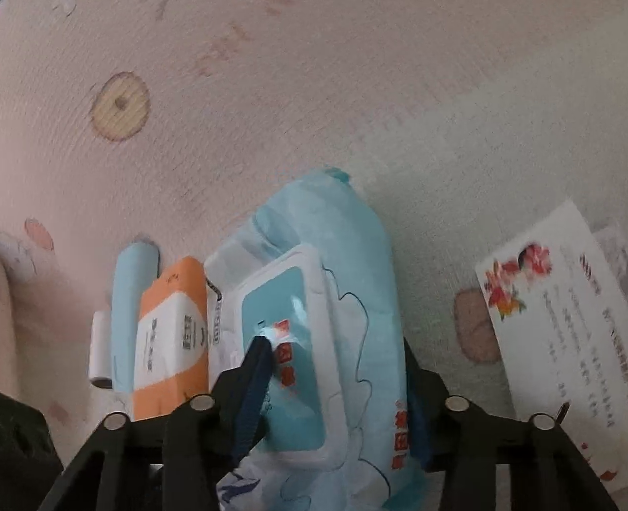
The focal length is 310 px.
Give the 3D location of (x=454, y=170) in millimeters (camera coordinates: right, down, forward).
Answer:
(75, -46, 148)

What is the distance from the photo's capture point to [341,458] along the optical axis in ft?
0.282

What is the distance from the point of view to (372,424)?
0.274ft

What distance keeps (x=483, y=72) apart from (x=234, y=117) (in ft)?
0.597

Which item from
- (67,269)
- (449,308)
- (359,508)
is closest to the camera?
(359,508)

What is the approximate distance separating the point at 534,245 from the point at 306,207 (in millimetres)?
98

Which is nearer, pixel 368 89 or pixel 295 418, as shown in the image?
pixel 295 418

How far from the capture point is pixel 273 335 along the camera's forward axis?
12.5 centimetres

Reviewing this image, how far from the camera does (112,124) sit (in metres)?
0.213

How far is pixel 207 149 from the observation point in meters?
0.228

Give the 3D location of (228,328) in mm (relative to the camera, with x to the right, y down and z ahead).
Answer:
(-45, 37, 152)

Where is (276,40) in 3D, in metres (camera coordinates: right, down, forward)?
(-0.028, -0.150, 0.176)

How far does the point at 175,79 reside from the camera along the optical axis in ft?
0.635

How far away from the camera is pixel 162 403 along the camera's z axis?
149mm

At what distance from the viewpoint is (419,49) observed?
0.163 meters

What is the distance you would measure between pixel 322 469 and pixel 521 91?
220mm

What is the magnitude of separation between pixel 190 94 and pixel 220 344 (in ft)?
0.608

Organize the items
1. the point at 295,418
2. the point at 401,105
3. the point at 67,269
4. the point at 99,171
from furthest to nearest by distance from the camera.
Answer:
the point at 67,269
the point at 99,171
the point at 401,105
the point at 295,418

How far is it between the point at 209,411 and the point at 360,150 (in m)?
0.177

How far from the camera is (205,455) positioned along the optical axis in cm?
6.1

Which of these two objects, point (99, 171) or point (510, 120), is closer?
point (510, 120)

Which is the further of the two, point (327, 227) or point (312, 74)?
point (312, 74)

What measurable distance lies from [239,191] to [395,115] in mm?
133
